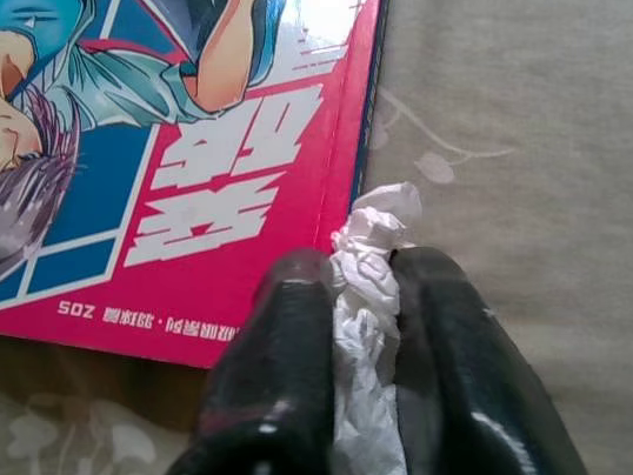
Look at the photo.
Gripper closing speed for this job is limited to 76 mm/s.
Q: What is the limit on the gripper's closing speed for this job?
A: The gripper's closing speed is limited to 76 mm/s.
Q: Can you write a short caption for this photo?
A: A black gripper holds a twisted piece of white tissue beside a colorful illustrated book.
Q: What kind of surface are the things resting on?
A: A pale cloth with a leafy pattern
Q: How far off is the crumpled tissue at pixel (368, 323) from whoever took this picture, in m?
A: ~0.099 metres.
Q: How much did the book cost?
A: Can't tell from the photo
